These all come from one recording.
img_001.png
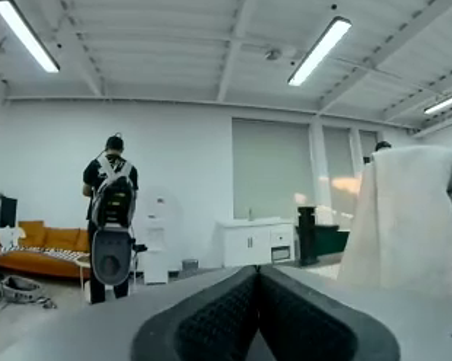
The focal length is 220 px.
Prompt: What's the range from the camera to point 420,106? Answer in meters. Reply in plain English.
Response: 3.51 metres.

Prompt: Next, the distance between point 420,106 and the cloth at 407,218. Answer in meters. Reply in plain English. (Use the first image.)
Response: It's about 5.54 metres.

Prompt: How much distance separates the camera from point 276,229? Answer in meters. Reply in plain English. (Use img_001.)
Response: About 3.18 metres.

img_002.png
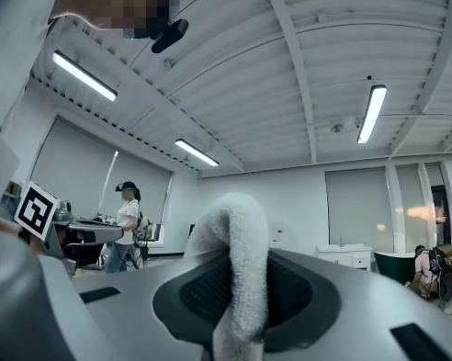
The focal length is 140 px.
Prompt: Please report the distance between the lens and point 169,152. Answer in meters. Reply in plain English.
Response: The depth is 4.12 metres.

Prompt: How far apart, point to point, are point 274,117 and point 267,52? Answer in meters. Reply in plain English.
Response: Close to 1.10 metres.

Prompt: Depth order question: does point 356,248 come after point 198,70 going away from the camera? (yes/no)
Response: Yes

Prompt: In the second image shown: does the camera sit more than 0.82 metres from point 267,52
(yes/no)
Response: Yes

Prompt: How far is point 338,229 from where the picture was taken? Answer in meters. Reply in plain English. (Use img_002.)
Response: The camera is 2.41 metres from point 338,229.

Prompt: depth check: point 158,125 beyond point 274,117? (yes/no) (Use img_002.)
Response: Yes

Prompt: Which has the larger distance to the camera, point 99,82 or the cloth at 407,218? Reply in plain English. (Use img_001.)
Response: Point 99,82 is more distant.

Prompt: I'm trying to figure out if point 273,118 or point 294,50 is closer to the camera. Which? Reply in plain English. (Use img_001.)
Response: Point 294,50 is closer.

